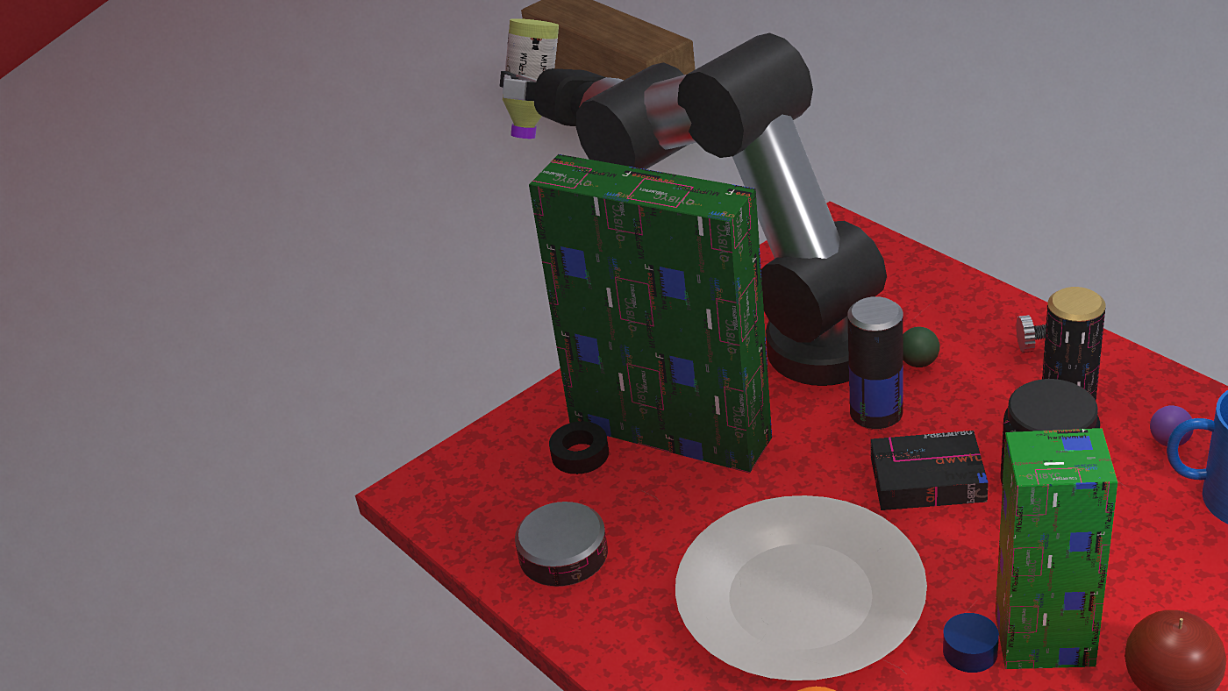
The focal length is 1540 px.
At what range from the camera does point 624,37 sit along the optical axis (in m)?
3.251

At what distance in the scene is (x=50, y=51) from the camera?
408.1cm

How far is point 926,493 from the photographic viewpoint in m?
1.450

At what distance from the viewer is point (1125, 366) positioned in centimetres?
159.0

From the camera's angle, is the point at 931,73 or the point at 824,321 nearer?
the point at 824,321

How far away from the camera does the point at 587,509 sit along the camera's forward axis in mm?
1460

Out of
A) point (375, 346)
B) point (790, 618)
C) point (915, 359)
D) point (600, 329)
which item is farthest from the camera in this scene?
point (375, 346)

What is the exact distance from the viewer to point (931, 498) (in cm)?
145.4

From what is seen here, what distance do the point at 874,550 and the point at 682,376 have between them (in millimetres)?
245

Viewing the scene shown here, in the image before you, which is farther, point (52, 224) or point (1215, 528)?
point (52, 224)

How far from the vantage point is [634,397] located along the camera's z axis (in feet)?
5.046

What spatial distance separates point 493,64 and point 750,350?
7.927 ft

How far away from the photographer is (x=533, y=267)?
3.029 meters

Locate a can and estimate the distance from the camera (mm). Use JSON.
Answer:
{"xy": [875, 362], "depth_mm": 1497}

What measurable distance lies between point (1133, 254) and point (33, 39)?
2.847 metres

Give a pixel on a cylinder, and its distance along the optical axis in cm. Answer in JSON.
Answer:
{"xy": [970, 642], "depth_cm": 129.7}

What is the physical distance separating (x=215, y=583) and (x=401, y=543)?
101.3 cm

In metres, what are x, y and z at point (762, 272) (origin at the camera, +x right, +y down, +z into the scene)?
(0.153, -0.075, 1.588)

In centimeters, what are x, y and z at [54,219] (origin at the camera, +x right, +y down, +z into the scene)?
(-122.7, -27.6, 338.3)
